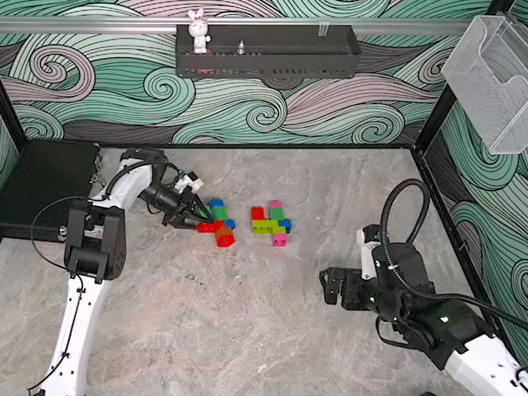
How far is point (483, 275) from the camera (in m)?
1.008
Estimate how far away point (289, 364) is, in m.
0.843
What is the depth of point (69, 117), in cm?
119.8
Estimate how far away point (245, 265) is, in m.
0.987
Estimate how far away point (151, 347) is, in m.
0.863
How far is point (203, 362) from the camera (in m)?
0.844
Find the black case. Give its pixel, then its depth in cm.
(49, 179), 109.2 cm
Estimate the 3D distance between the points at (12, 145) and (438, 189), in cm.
124.2
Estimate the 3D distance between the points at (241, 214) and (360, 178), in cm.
36.2
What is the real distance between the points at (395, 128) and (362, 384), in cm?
74.4
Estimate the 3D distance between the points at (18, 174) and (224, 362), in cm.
69.9
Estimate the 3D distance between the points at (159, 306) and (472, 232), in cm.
79.7
